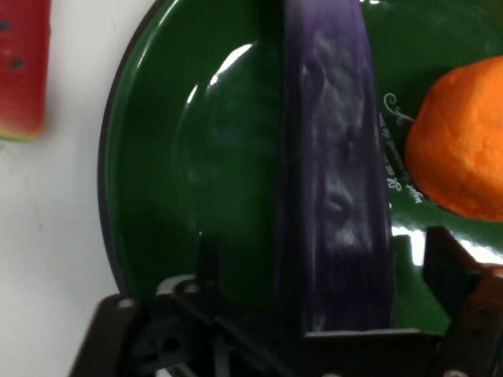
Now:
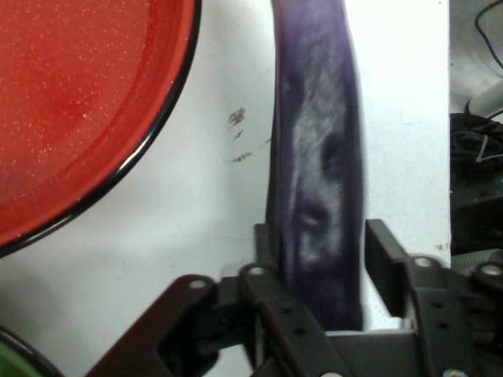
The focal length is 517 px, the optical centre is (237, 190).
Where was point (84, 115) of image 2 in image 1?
out of view
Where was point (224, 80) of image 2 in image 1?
out of view
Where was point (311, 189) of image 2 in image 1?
moved
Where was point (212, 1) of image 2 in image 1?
out of view
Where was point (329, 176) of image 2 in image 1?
moved
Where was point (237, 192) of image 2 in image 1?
out of view
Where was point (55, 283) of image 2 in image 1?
out of view
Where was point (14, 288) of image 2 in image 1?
out of view
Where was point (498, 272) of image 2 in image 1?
out of view
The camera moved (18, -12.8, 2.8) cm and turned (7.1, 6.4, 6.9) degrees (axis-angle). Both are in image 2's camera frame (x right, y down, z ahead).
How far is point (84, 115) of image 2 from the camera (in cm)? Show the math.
In image 1: out of view, so can't triangulate
Depth by eye ≈ 23.2 cm
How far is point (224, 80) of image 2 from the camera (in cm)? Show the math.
In image 1: out of view, so can't triangulate
Depth by eye ≈ 24.7 cm
